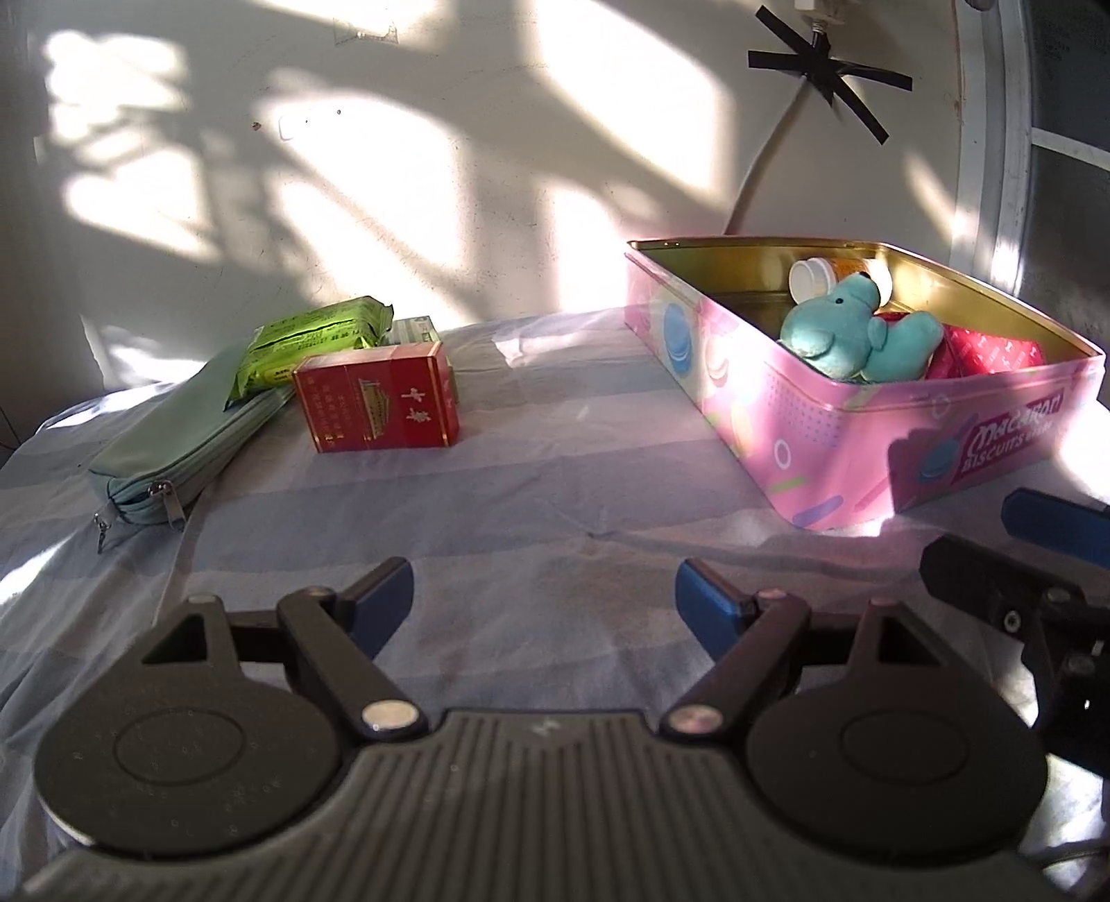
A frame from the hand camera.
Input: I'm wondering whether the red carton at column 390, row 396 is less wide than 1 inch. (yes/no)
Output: No.
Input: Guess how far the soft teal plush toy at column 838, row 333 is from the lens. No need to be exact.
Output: 11 inches.
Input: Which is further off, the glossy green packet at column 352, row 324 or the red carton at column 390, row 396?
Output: The glossy green packet.
